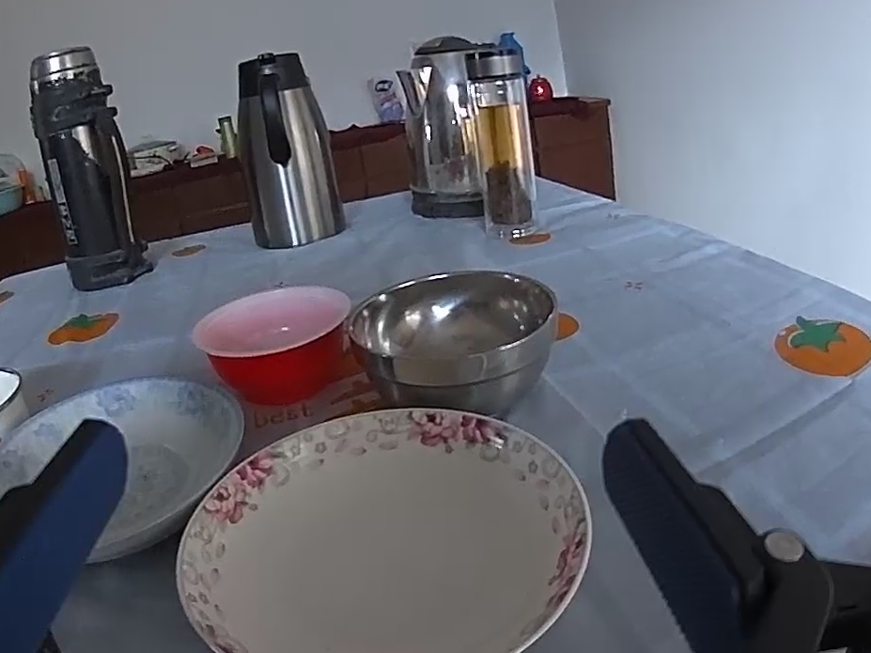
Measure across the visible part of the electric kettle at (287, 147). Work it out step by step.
Actual size: about 12.7 cm
Edges: (238, 157), (330, 140)
Size in the image = sqrt((330 - 238)^2 + (157 - 140)^2) = 94 px
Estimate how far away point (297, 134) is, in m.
0.731
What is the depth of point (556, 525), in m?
0.217
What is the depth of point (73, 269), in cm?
73.2
